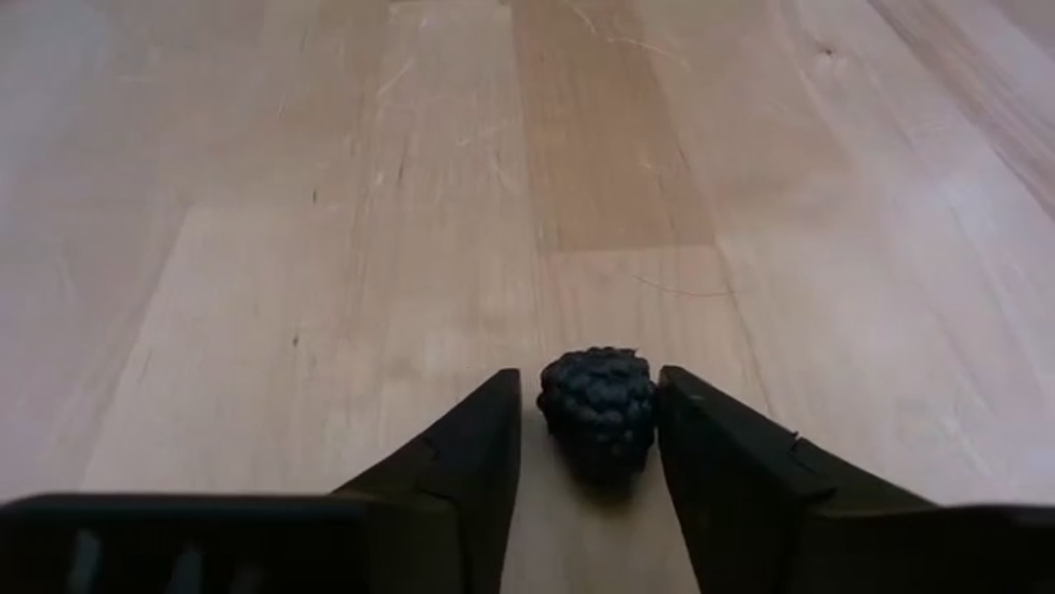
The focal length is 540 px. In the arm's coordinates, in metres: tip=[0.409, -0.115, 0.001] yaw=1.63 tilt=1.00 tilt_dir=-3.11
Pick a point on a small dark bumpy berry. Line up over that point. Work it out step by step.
Small dark bumpy berry: at (595, 398)
Where the gripper would land: (581, 395)
Error right in the image ≈ 0.001 m
Error up in the image ≈ -0.006 m
Image right, in the arm's axes = (cos(yaw), sin(yaw)) = (cos(1.63), sin(1.63)) = (-0.059, 0.998)
Image up, in the arm's axes = (-sin(yaw), cos(yaw)) = (-0.998, -0.059)
Move = error right · image right + error up · image up = 0.001 · (-0.059, 0.998) + (-0.006) · (-0.998, -0.059) = (0.006, 0.001) m
Target = tip + move = (0.409, -0.115) + (0.006, 0.001) = (0.415, -0.114) m
Length of the move = √(0.006² + 0.001²) = 0.006 m
Already lined up (within 0.02 m)? 0.006 < 0.02, so yes
